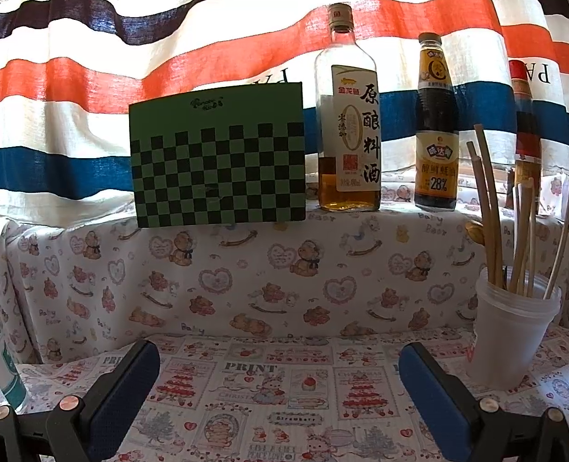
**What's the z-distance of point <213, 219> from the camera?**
roughly 0.268 m

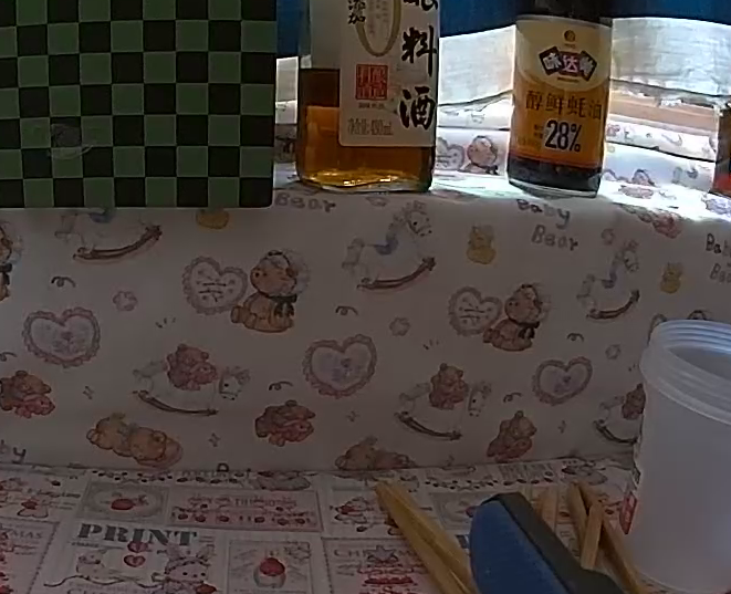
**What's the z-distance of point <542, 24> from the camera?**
roughly 0.358 m

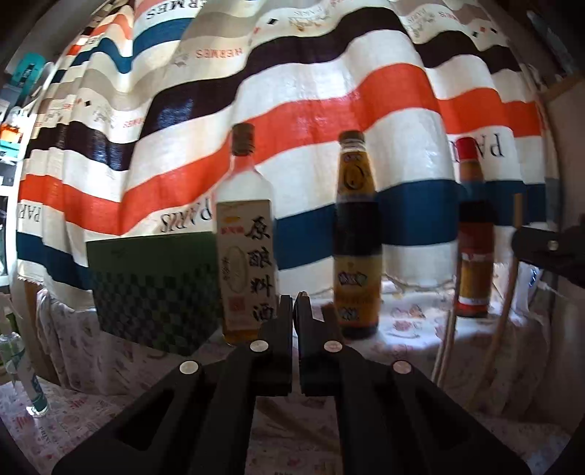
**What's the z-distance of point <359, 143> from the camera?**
roughly 0.234 m

